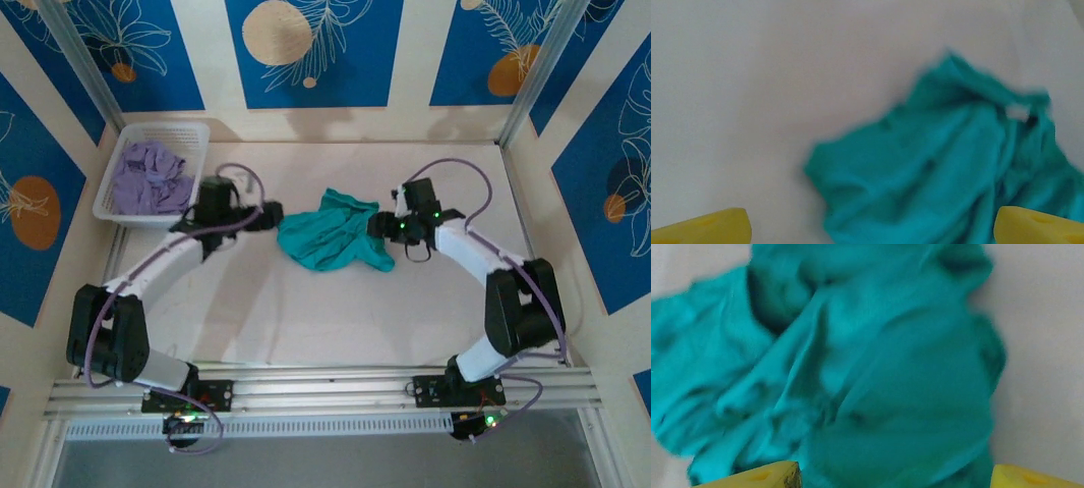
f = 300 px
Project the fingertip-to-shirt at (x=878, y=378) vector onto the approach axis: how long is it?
6.7 centimetres.
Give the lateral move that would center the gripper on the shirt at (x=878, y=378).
0.9 centimetres left.
